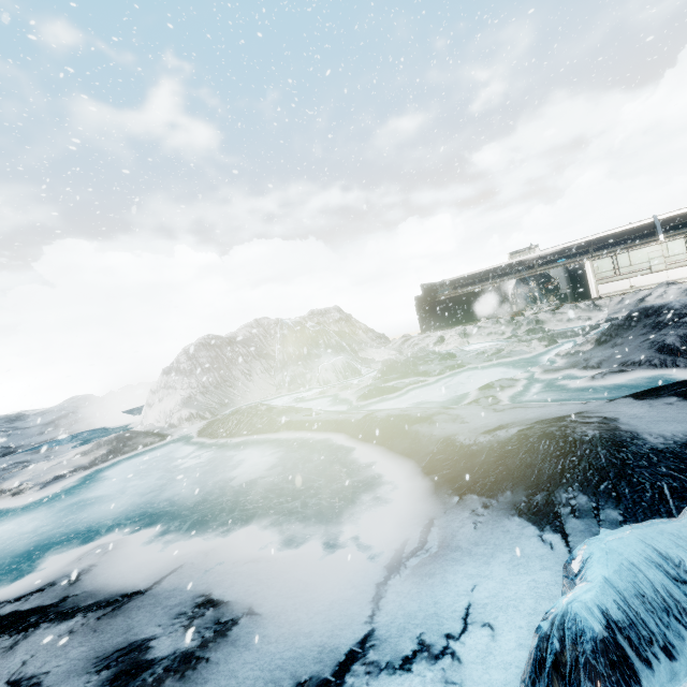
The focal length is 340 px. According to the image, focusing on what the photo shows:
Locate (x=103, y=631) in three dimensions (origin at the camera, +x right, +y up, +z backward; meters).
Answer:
(-2.91, -3.50, -4.17)

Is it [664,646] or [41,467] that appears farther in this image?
[41,467]

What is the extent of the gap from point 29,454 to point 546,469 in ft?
88.6

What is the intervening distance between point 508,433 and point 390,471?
2.50m

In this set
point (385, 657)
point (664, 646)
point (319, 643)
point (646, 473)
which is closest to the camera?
point (664, 646)

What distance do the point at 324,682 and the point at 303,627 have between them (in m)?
0.85

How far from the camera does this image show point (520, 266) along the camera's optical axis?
95.5ft

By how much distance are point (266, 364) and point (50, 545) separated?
1864cm

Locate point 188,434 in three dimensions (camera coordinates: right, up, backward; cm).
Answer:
(-748, -437, -1656)

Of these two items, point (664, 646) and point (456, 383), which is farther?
point (456, 383)

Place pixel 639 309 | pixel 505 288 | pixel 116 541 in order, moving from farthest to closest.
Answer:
pixel 505 288
pixel 639 309
pixel 116 541

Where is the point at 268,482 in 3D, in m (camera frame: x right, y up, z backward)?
(-1.91, -3.57, -8.81)

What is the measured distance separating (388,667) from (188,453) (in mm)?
12472

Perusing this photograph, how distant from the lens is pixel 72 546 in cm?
754

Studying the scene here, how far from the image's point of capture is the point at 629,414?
5805 millimetres

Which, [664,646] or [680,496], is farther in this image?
[680,496]

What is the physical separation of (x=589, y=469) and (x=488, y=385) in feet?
23.2

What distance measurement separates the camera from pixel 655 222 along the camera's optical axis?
921 inches

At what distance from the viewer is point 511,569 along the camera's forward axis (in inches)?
148

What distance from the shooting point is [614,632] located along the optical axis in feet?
7.61

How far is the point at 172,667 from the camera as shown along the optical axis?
135 inches

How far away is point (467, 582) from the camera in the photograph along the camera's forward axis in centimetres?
378

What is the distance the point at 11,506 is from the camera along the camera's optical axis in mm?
11523
